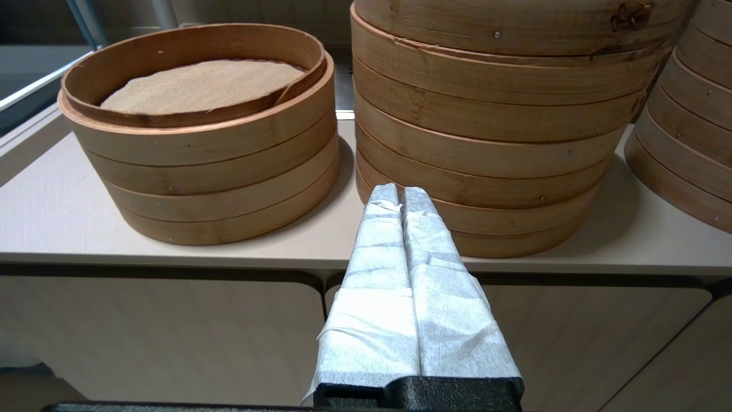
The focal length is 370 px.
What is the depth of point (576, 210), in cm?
35.8
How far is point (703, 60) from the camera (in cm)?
36.9
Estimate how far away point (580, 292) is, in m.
0.398
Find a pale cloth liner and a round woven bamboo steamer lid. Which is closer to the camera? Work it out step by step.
Pale cloth liner: pixel (217, 83), depth ~ 45.5 cm
Round woven bamboo steamer lid: pixel (537, 27), depth ~ 23.2 cm
Depths: 23.2 < 45.5
Closer to the camera: round woven bamboo steamer lid
